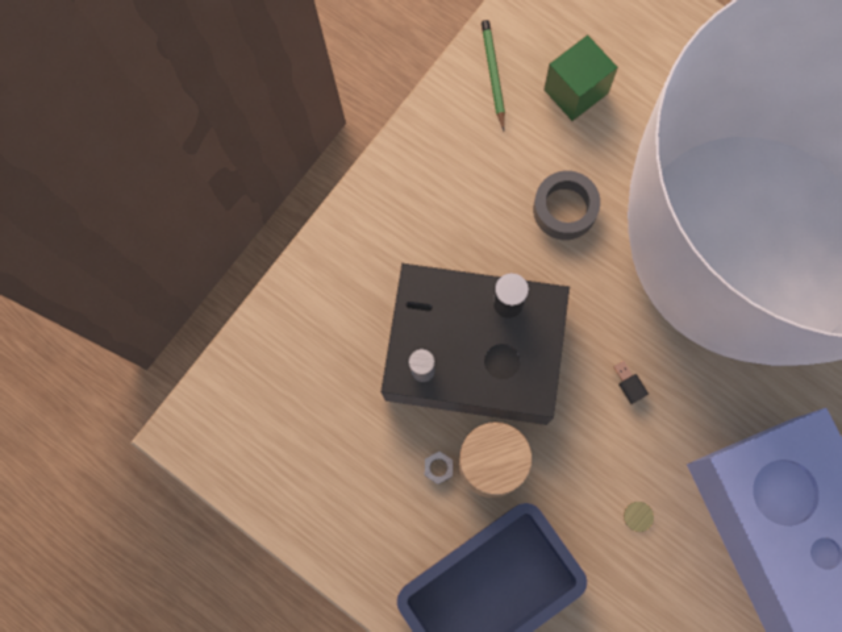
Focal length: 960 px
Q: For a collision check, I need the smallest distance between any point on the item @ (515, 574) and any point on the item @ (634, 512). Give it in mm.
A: 46
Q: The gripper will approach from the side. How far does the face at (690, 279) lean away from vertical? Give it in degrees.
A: 1
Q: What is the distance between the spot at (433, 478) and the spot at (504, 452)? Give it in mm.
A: 72
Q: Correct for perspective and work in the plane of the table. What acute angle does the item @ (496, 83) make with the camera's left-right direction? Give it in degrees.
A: 82
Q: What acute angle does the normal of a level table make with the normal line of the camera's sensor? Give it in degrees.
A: 13
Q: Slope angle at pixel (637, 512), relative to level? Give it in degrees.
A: 0
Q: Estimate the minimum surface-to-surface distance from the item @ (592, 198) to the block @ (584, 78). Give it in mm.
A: 46
